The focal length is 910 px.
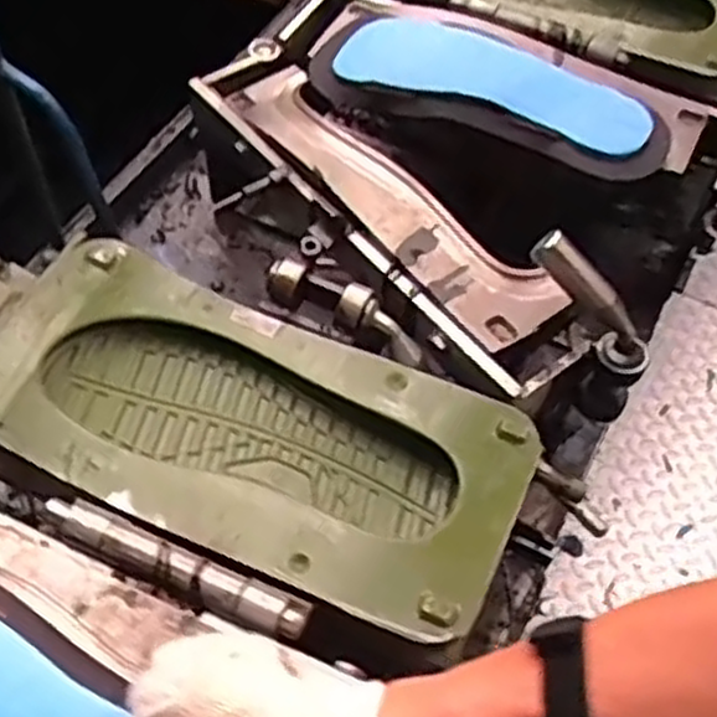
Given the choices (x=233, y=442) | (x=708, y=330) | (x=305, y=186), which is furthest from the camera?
(x=708, y=330)

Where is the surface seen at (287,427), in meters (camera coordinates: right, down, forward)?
(-0.048, 0.046, 0.602)

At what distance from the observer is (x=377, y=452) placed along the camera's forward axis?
1.958 feet

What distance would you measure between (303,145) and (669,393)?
1181 millimetres

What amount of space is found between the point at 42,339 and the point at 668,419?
1.327 meters

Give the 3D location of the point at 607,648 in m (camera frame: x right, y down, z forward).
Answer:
(0.102, 0.120, 0.374)

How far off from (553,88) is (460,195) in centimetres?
21.4

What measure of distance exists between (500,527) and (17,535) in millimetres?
277

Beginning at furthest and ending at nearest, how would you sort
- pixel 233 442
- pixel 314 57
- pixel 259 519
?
1. pixel 314 57
2. pixel 233 442
3. pixel 259 519

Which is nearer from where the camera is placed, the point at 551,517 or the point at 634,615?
the point at 634,615

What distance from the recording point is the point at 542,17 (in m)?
0.829

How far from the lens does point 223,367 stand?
0.623 m

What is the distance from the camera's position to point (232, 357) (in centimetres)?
62.0

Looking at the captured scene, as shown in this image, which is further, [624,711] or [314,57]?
[314,57]

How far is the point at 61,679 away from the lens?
1.452ft

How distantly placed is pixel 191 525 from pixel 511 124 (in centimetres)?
40.6

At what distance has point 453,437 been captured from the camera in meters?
0.570

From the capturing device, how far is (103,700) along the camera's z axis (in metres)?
0.438

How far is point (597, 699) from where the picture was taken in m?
0.371

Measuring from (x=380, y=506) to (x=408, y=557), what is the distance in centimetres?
5.9

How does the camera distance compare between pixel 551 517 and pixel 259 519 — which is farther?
pixel 551 517

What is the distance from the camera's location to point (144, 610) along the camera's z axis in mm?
481

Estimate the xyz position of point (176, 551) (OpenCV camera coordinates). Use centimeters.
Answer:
(-10.2, 10.8, 50.2)
